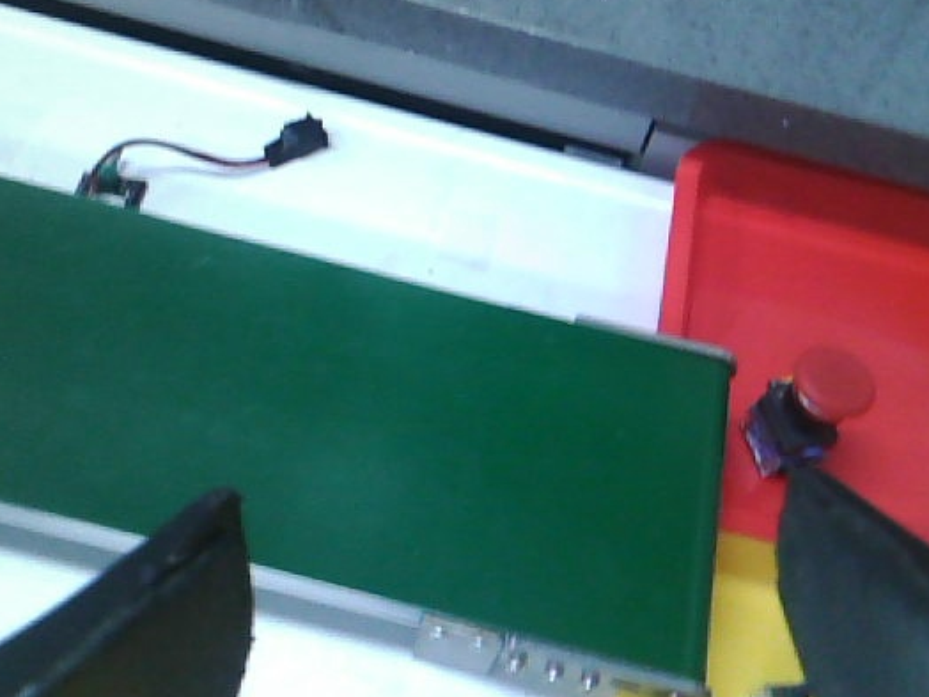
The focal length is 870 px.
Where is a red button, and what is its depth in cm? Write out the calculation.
Position in the image: (835, 389)
Opposite edges: (799, 394), (867, 369)
Apparent size = √((867 - 799)² + (394 - 369)²) = 72 px
Actual size ≈ 3.5 cm
Depth = focal length · actual size / apparent size = 870 · 3.5 / 72 = 42.3 cm
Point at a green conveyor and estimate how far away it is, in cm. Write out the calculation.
Position in the image: (500, 469)
Opposite edges: (288, 570), (360, 272)
Apparent size = √((360 - 288)² + (570 - 272)²) = 307 px
Actual size ≈ 13.8 cm
Depth = focal length · actual size / apparent size = 870 · 13.8 / 307 = 39.1 cm
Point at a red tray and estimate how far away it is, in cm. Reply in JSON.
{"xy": [796, 256], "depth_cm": 53.6}
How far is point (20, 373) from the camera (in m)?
0.361
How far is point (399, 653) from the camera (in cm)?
39.0
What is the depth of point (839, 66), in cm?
49.2
